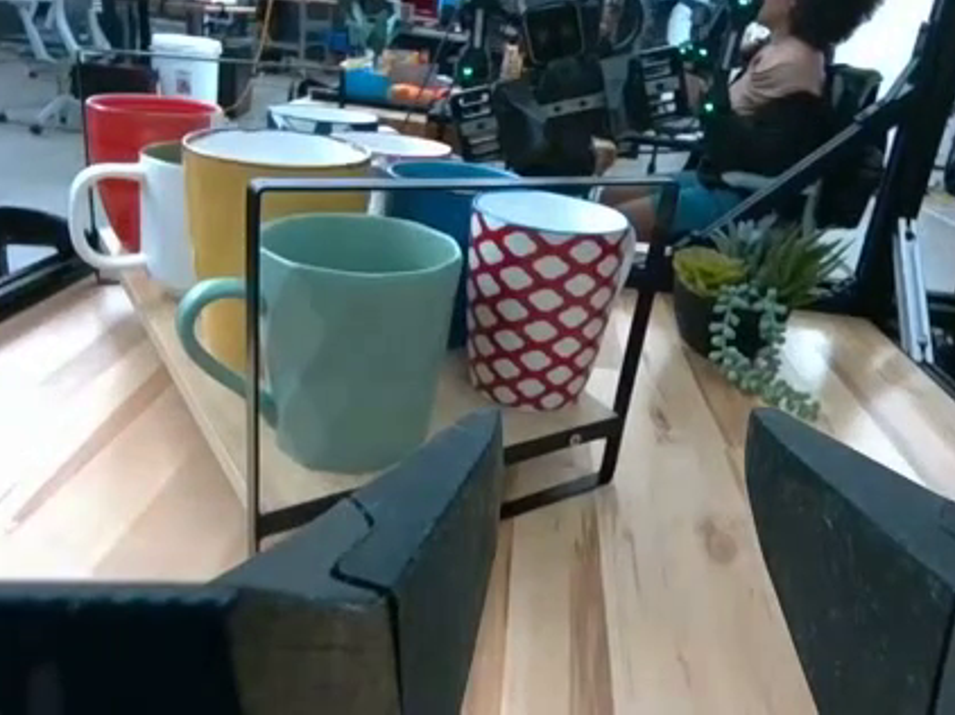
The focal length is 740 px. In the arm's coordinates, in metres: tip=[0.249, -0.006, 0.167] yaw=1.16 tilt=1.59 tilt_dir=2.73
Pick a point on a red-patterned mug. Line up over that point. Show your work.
Red-patterned mug: pixel (551, 240)
Where the gripper would land: below the picture
Offset right in the picture ≈ -0.016 m
Offset up in the picture ≈ 0.245 m
Picture right, in the arm's axes = (cos(yaw), sin(yaw)) = (cos(1.16), sin(1.16)) = (0.399, 0.917)
Picture up, in the arm's axes = (-sin(yaw), cos(yaw)) = (-0.917, 0.399)
Move = offset right × picture right + offset up × picture up = -0.016 × (0.399, 0.917) + 0.245 × (-0.917, 0.399) = (-0.231, 0.083) m
Target = tip + move = (0.249, -0.006) + (-0.231, 0.083) = (0.018, 0.077) m
Distance to move = √((-0.231)² + 0.083²) = 0.245 m
Lined up before the move (within 0.02 m)? 0.245 ≥ 0.02, so no
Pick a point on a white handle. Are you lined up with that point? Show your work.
White handle: pixel (107, 170)
Where the gripper would land: below the picture
Offset right in the picture ≈ -0.286 m
Offset up in the picture ≈ 0.342 m
Picture right, in the arm's axes = (cos(yaw), sin(yaw)) = (cos(1.16), sin(1.16)) = (0.399, 0.917)
Picture up, in the arm's axes = (-sin(yaw), cos(yaw)) = (-0.917, 0.399)
Move = offset right × picture right + offset up × picture up = -0.286 × (0.399, 0.917) + 0.342 × (-0.917, 0.399) = (-0.428, -0.126) m
Target = tip + move = (0.249, -0.006) + (-0.428, -0.126) = (-0.179, -0.132) m
Distance to move = √((-0.428)² + (-0.126)²) = 0.446 m
Lined up (within 0.02 m)? 0.446 ≥ 0.02, so no
